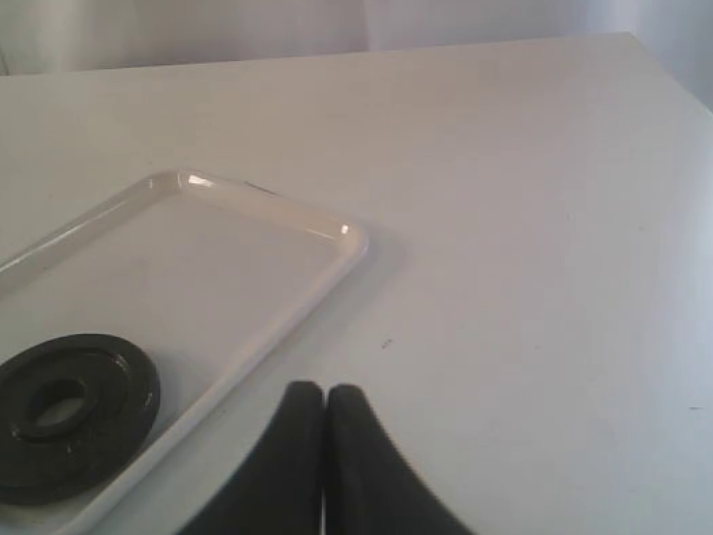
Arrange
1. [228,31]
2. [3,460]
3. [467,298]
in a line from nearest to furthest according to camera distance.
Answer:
[3,460] < [467,298] < [228,31]

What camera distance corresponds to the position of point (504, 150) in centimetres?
53.2

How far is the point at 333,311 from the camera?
397 millimetres

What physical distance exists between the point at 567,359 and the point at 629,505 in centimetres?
8.4

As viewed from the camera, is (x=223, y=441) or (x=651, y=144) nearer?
(x=223, y=441)

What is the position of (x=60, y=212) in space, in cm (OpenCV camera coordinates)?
(-23.1, -4.3, 51.3)

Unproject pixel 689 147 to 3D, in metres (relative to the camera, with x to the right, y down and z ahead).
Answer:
(0.246, -0.090, 0.510)

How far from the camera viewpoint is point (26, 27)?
720 millimetres

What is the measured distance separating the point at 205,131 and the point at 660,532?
1.569 ft

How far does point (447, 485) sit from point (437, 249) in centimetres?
17.4

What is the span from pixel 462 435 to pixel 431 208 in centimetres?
19.6

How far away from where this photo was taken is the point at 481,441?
1.041 ft

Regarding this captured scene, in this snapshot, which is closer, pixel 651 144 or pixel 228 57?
pixel 651 144

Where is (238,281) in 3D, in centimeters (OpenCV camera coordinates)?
(-7.6, 0.9, 42.6)

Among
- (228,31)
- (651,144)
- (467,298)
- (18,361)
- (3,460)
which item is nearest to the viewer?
(3,460)

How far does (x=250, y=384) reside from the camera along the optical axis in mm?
355

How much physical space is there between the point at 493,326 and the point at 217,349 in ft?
0.509

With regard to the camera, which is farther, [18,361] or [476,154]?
[476,154]

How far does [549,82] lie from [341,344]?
376 millimetres

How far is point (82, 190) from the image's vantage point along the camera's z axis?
53.7cm

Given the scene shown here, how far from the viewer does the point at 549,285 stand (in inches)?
15.75

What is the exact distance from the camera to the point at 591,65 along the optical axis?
64.5cm

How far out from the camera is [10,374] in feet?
1.113
